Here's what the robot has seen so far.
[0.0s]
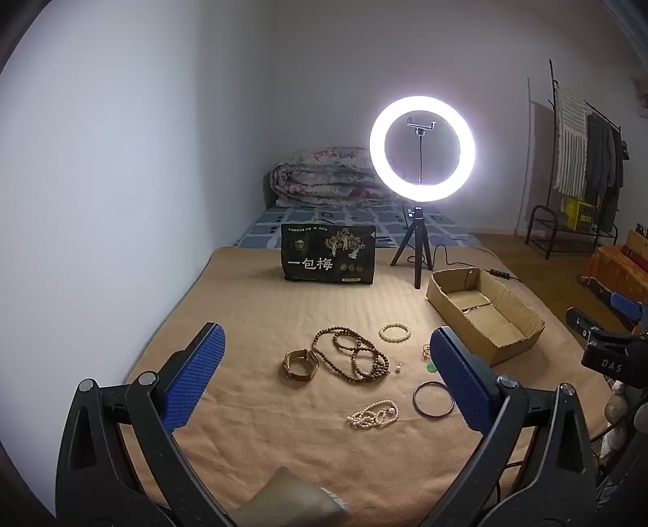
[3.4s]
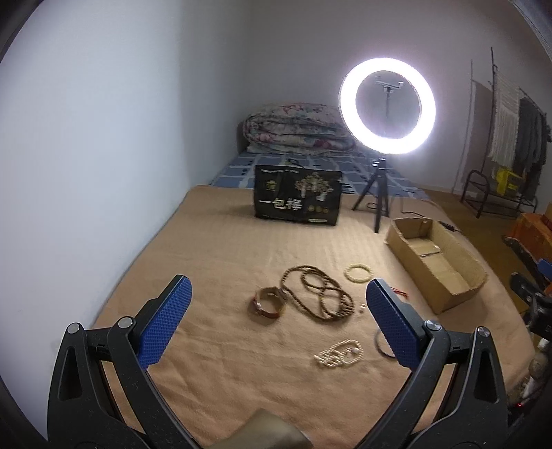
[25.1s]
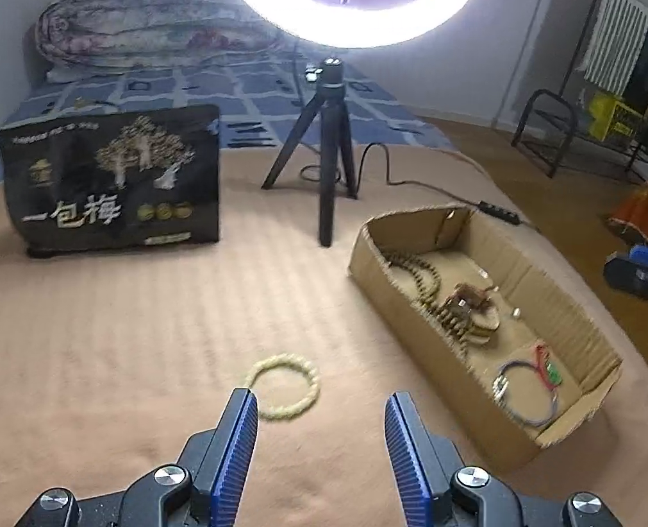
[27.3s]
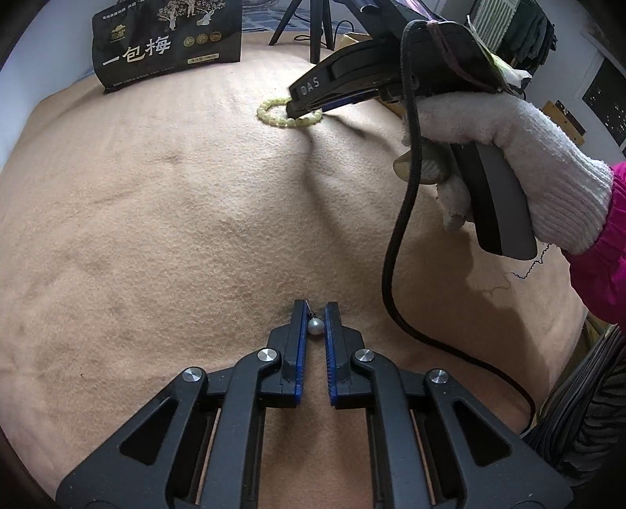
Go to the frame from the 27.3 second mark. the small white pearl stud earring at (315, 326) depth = 0.114 m
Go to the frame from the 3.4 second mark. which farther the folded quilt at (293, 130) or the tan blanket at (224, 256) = The folded quilt
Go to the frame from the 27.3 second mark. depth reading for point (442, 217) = 0.170 m
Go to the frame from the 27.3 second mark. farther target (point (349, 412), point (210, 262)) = Point (210, 262)
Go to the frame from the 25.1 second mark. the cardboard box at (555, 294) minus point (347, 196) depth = -0.169 m
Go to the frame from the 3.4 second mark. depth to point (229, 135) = 1.088 m
